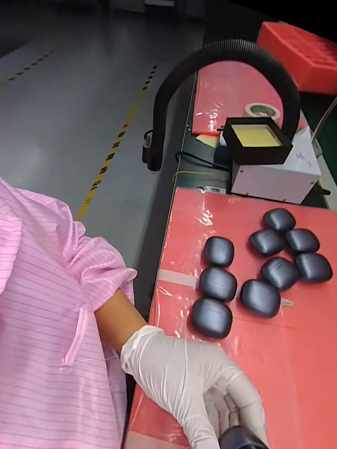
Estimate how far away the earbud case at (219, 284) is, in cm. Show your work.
Endpoints: (199, 278), (236, 289)
True span ~ 6.2 cm
Span in the image = sqrt((236 - 199)**2 + (289 - 278)**2) = 39 px
Focal length ~ 230 px
Depth = focal length * true span / span in the image = 230 * 6.2 / 39 = 36.6 cm
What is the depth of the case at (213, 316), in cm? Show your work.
Endpoints: (189, 318), (232, 318)
True span ~ 6.1 cm
Span in the image = 232 - 189 = 43 px
Depth = focal length * true span / span in the image = 230 * 6.1 / 43 = 32.6 cm
